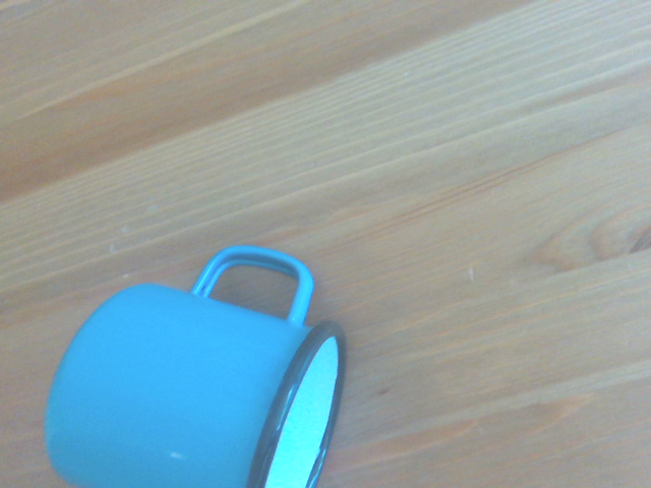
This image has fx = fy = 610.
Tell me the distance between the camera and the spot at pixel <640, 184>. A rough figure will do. 24 centimeters
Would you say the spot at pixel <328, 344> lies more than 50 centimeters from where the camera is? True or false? false
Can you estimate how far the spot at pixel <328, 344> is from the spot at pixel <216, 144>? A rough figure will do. 10 centimeters
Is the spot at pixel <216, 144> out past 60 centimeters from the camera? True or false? false
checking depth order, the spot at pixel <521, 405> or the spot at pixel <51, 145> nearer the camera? the spot at pixel <521, 405>
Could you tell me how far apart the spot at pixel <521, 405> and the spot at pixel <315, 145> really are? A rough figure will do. 13 centimeters
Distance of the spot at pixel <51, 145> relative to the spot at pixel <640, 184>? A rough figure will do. 25 centimeters
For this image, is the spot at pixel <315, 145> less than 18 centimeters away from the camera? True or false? false
